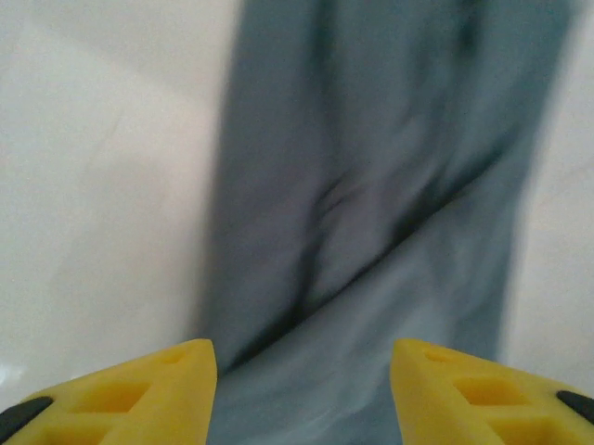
Input: In this picture, how far from the camera is the spot at pixel (258, 297) (meters)? A rough figure will do. Number only.
Output: 0.19
Input: Now find how far the spot at pixel (514, 91) is from the spot at pixel (258, 297). Measure in meters. A rough figure will do. Number only.
Output: 0.22
Input: what depth is the spot at pixel (495, 173) at
Measure in meters. A rough figure will do. Number only.
Output: 0.25
Input: I'm checking: the spot at pixel (544, 170) further than 0.4 m from the camera?
Output: no
Input: Report the point-to-point distance between the spot at pixel (483, 324) and the spot at pixel (411, 209). Measure in meters. A rough figure will do. Number only.
Output: 0.11
Input: How far from the camera would you say the spot at pixel (514, 91) is (meters)? A rough figure will do. Number only.
Output: 0.25
Input: If I'm looking through this camera, how far away is the spot at pixel (411, 209) (meters)? A rough figure will do. Number only.
Output: 0.22
